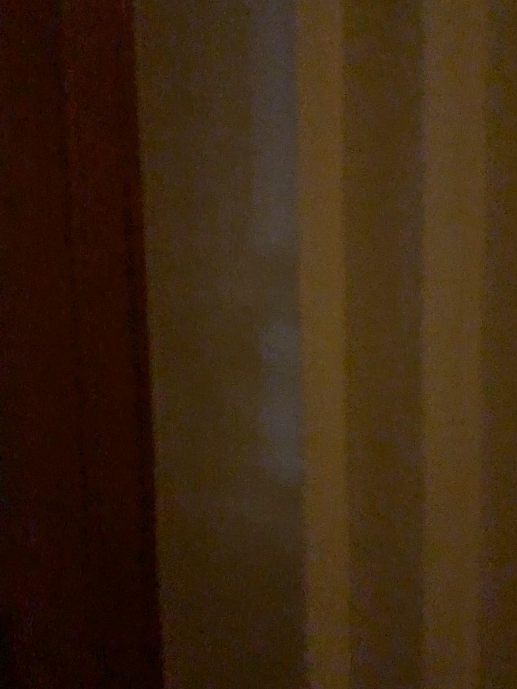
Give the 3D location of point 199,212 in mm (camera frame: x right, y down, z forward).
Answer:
(-104, -222, 1021)

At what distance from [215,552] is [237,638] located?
159 mm

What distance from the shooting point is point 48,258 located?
3.19 ft

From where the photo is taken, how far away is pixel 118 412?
1.09 m

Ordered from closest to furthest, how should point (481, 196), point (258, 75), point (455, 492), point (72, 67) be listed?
point (258, 75), point (72, 67), point (481, 196), point (455, 492)

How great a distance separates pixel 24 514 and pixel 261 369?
0.47 meters

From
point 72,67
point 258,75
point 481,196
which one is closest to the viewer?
point 258,75

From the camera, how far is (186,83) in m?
1.00

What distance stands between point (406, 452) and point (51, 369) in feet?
2.07

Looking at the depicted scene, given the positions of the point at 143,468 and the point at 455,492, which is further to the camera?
the point at 455,492

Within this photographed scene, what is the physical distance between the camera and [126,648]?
44.3 inches

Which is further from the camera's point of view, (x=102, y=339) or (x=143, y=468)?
(x=143, y=468)

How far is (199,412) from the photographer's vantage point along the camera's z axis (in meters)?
1.06

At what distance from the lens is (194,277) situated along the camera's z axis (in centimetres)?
103

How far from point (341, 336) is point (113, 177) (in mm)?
510

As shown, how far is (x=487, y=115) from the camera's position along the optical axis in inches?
45.4

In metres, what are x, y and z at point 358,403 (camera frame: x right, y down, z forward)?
(0.18, 0.12, 1.02)

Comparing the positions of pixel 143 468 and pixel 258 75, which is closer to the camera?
pixel 258 75

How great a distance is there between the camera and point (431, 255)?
3.23 ft

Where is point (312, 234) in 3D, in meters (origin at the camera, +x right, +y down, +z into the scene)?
(0.09, -0.17, 0.97)

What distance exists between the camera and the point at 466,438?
1.17m

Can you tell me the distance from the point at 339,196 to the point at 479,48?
1.58 ft

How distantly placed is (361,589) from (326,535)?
12 centimetres
